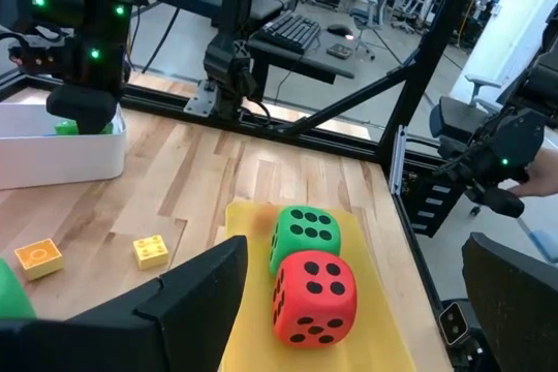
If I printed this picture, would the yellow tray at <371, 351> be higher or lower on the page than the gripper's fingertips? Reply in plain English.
The yellow tray at <371, 351> is lower in the picture.
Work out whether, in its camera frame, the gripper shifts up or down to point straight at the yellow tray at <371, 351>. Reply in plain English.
Down, in the camera frame.
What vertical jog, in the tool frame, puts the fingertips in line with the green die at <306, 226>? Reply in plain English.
It's 5.2 inches down.
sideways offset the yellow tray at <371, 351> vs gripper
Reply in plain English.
Approximately 1.9 inches to the right.
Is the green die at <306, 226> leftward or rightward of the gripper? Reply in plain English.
Left for the green die at <306, 226>.
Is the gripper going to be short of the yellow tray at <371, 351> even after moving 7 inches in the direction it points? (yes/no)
Yes.
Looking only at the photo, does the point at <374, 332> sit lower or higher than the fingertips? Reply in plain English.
In the photo, the point at <374, 332> appears lower than the fingertips.
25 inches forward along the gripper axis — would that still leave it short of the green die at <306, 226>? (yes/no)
No.
